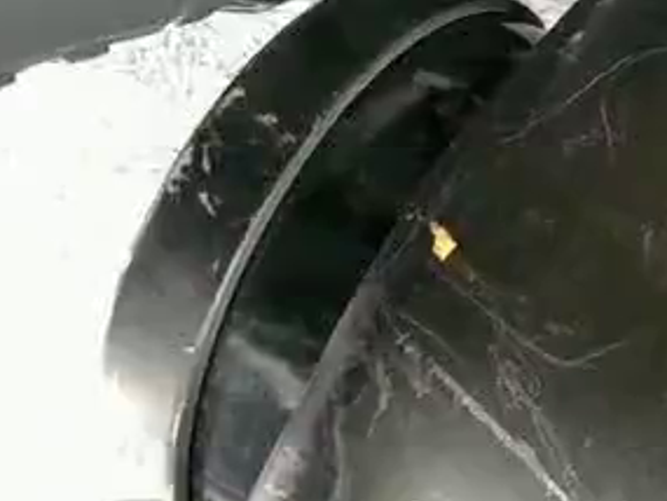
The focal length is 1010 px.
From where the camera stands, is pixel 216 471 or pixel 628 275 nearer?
pixel 628 275

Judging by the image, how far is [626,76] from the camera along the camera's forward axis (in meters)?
0.094

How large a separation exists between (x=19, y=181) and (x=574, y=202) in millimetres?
678

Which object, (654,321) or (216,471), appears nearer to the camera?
(654,321)

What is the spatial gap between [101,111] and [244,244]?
1.845 feet

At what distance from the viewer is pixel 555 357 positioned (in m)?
0.083

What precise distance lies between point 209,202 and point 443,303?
2.9 cm

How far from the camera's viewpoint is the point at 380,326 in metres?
0.089

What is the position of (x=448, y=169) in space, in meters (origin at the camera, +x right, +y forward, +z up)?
(0.011, 0.094, 0.008)

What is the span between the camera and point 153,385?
108 millimetres

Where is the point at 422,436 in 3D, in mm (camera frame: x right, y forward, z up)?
(8, 84, -16)

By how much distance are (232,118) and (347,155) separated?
0.012 m

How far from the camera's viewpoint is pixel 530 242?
0.286 ft

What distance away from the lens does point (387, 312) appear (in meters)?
0.089

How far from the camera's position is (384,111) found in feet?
0.348

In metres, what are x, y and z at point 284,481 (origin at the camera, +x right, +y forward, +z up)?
(-0.004, 0.090, -0.020)

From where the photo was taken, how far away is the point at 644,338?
0.081 m

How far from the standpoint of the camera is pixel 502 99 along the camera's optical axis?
96 mm

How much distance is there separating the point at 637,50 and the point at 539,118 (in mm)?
13

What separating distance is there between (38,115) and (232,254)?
0.614 metres
